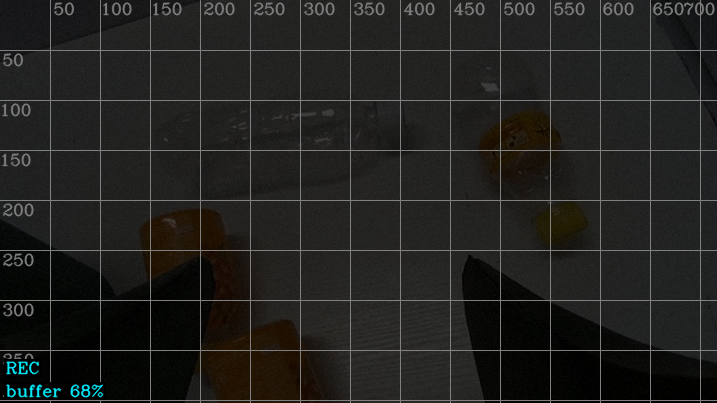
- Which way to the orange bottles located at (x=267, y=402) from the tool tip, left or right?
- It's left for the orange bottles located at (x=267, y=402).
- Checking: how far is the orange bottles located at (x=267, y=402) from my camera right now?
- Roughly 275 millimetres.
